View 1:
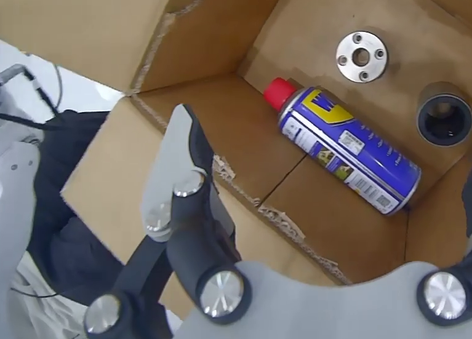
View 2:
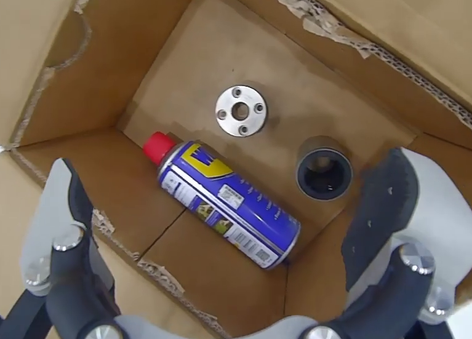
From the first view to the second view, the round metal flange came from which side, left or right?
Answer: right
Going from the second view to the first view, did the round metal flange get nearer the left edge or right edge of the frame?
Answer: right edge
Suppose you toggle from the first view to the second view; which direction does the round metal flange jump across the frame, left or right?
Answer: left
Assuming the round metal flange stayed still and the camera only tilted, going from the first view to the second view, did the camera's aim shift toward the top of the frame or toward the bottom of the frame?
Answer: toward the top of the frame
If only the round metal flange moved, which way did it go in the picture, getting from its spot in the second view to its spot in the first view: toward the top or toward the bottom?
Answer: toward the top
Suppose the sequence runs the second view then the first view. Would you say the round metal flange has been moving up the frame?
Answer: yes
